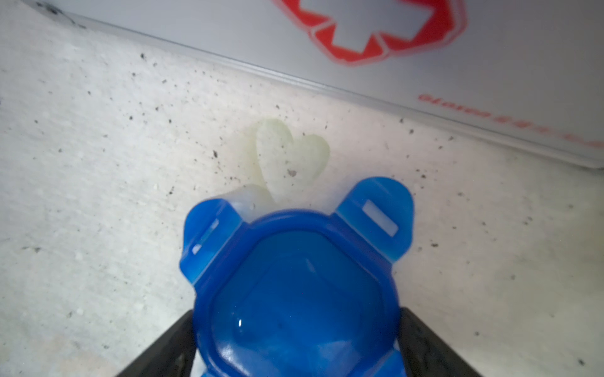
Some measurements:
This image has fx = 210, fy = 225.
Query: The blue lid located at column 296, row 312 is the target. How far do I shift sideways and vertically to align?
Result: It needs 0.0 centimeters left and 1.0 centimeters up.
